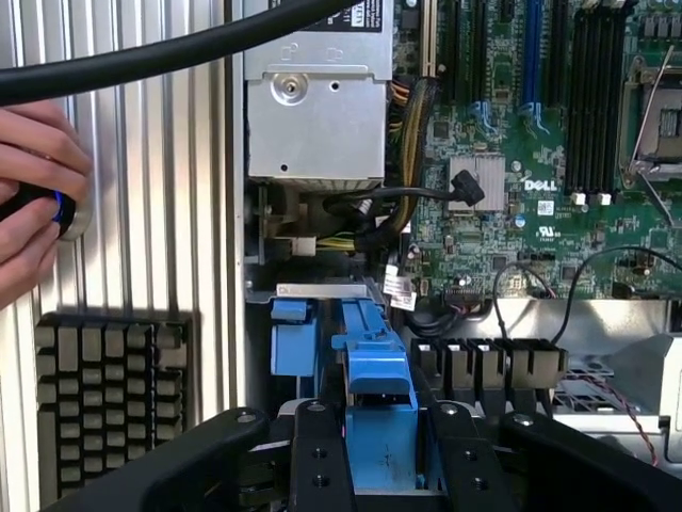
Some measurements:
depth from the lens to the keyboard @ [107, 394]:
34.2 cm
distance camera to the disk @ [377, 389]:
11.8 cm
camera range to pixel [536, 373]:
27.8 cm
